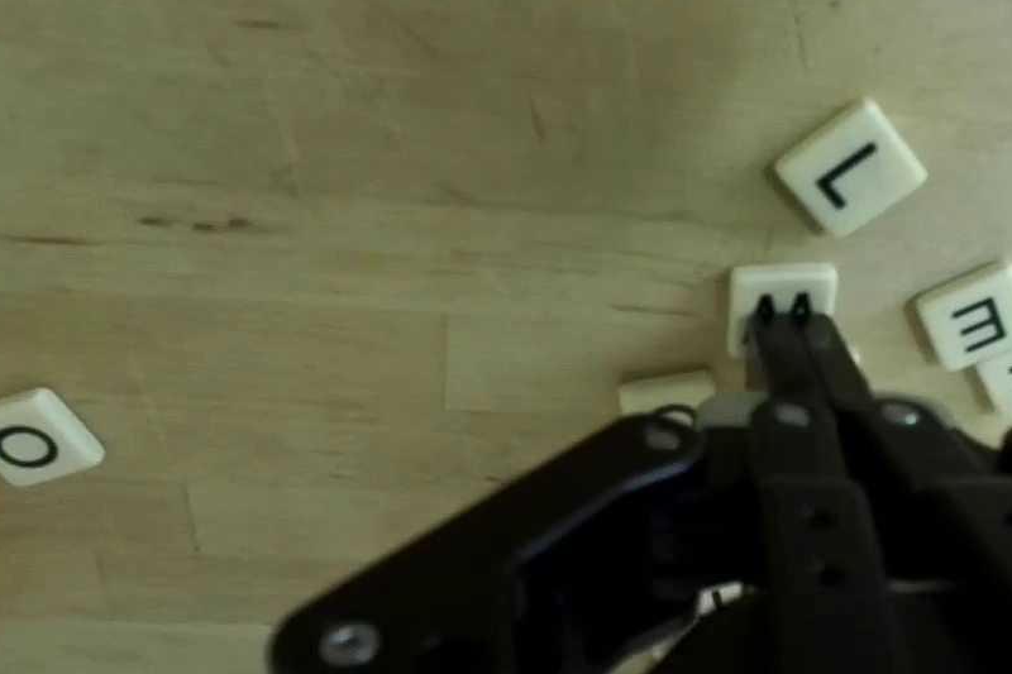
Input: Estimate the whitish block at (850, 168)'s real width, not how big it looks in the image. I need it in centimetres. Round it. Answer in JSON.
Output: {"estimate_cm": 2}
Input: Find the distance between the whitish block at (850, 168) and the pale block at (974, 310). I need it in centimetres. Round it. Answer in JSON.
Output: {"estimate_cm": 4}
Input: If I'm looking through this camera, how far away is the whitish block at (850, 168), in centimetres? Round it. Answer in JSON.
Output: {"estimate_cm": 15}
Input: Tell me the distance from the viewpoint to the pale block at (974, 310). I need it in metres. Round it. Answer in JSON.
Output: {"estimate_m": 0.17}
